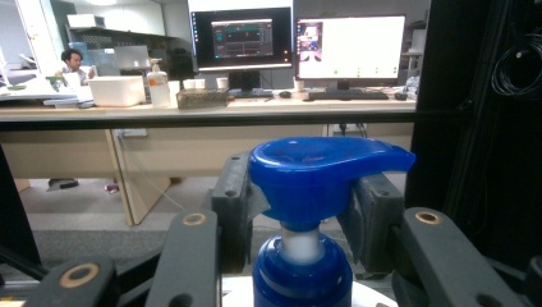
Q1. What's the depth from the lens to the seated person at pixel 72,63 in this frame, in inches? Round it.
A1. 138 inches.

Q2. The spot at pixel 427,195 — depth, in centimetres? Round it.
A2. 120 centimetres.

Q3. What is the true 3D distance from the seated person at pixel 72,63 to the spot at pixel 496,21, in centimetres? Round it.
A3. 424 centimetres.

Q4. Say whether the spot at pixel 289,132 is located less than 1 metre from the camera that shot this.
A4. No.

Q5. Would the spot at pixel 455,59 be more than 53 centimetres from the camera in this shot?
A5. Yes.

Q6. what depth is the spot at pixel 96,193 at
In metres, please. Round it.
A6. 2.11 metres.

